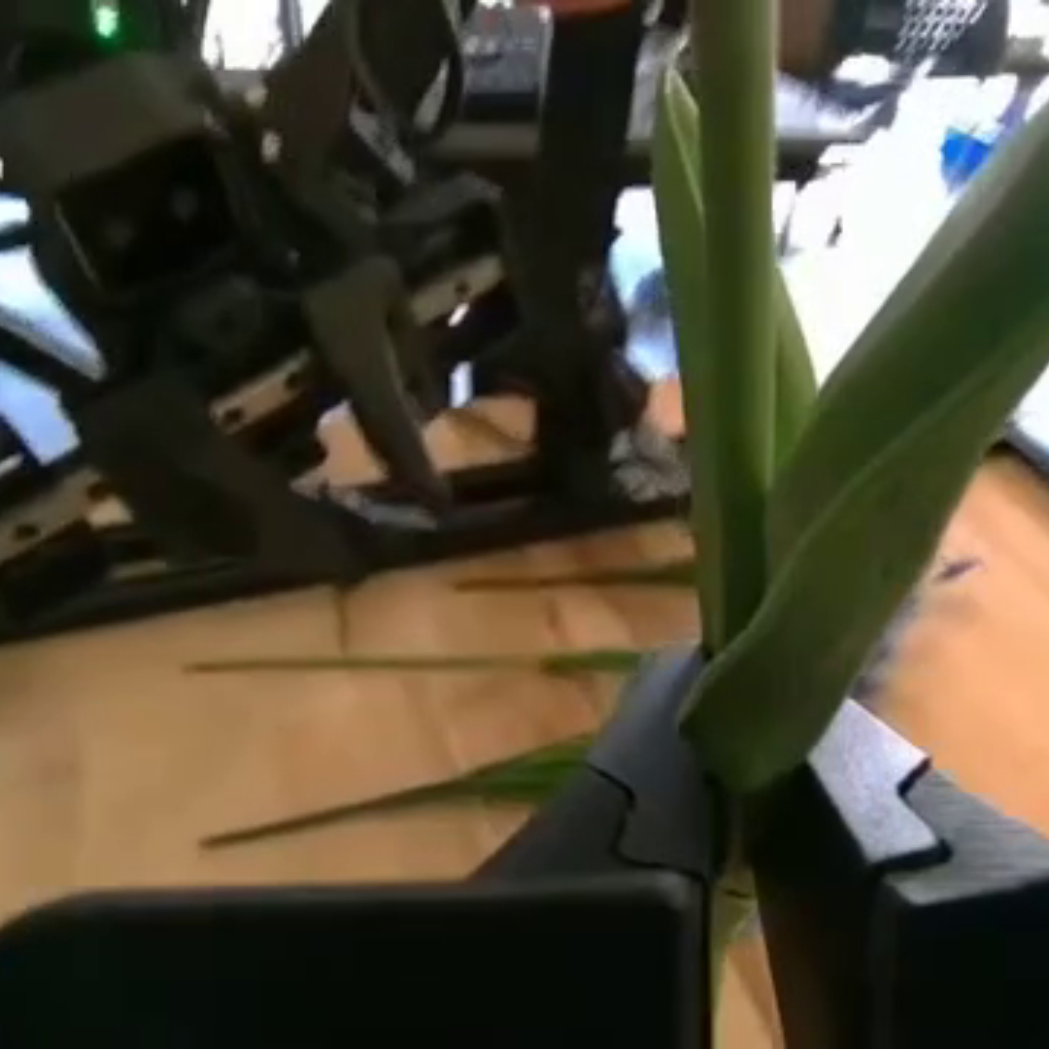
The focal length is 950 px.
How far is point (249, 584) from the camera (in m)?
0.57
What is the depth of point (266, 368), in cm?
26.0
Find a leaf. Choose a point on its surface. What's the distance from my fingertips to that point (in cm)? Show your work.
Where the fingertips would meet: at (746, 686), depth ≈ 10.9 cm
Leaf: at (998, 292), depth ≈ 6.8 cm
Ahead = object depth - fingertip depth = 6.8 - 10.9 = -4.1 cm
Right of the fingertips ≈ 1.4 cm
Down from the fingertips ≈ -3.5 cm
Total distance = √(ahead² + right² + down²) = √((-4.1)² + 1.4² + (-3.5)²) = 5.6 cm
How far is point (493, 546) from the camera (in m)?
0.63
